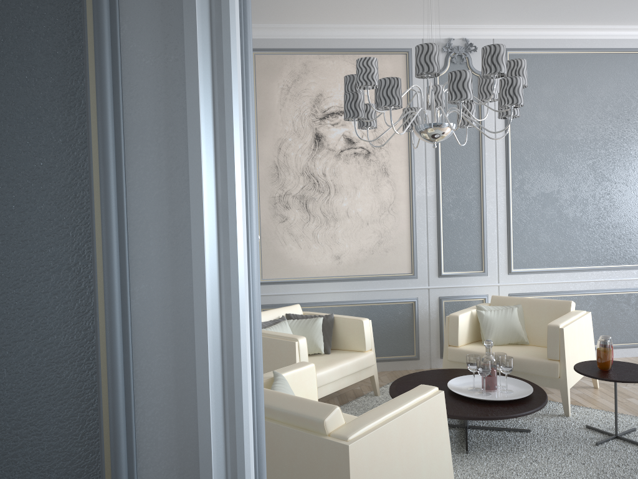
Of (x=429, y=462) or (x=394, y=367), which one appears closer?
(x=429, y=462)

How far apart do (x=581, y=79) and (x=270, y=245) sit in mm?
2899

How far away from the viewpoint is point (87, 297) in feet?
2.28

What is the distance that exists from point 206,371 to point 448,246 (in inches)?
156

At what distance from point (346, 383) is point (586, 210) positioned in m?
2.56

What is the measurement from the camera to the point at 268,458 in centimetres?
198

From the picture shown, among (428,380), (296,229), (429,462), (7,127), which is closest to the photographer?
(7,127)

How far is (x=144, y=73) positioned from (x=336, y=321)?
332 centimetres

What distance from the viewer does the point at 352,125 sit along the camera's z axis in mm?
4391

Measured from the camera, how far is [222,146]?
718mm

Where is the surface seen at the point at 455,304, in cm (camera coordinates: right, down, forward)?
(112, 60, 450)

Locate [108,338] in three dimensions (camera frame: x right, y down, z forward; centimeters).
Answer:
(-26, 13, 69)

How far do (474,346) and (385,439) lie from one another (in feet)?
6.88

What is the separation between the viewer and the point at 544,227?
456cm

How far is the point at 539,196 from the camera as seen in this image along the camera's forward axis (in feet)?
14.9

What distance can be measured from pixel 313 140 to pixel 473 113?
1408 mm

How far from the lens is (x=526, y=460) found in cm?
278

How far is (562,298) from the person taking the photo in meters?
4.59

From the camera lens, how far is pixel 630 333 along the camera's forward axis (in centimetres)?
466

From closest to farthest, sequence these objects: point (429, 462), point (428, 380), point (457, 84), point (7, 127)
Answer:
point (7, 127)
point (429, 462)
point (457, 84)
point (428, 380)

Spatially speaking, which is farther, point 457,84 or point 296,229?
point 296,229

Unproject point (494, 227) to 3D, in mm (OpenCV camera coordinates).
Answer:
(1435, -15, 4520)

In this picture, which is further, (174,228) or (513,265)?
(513,265)
